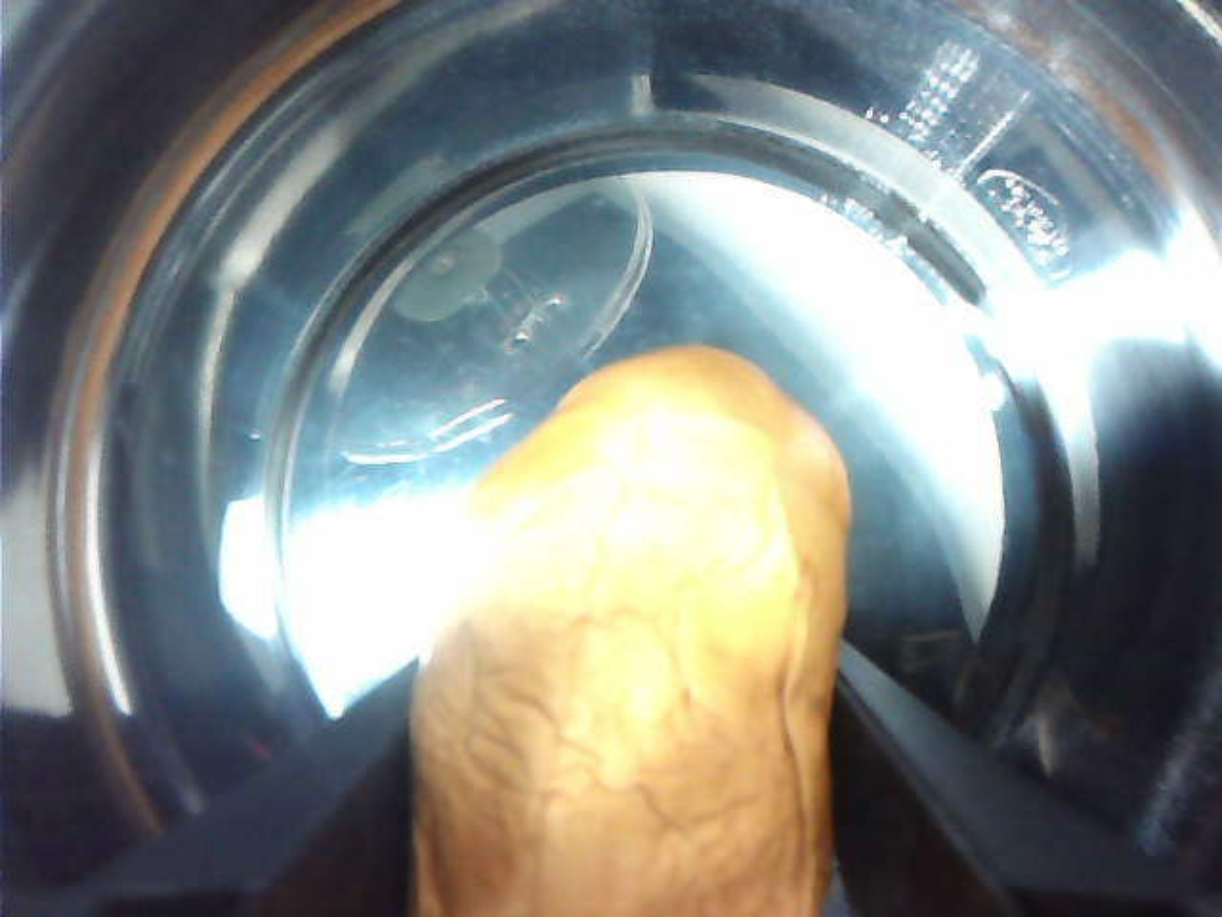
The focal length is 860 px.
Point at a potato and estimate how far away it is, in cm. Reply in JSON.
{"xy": [621, 705], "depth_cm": 7.7}
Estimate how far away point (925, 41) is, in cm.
12.3
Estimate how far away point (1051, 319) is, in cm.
13.8
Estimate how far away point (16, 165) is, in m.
0.112
